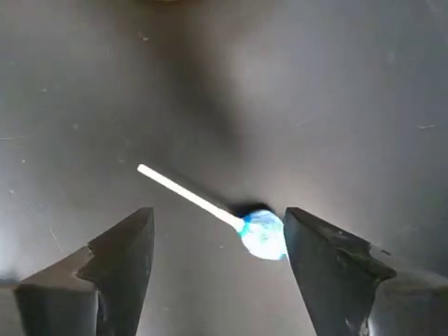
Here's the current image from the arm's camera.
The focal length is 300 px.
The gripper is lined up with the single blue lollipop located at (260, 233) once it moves 2.2 cm to the right and 2.1 cm down.
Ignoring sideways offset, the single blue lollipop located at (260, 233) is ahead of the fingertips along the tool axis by 2.5 cm.
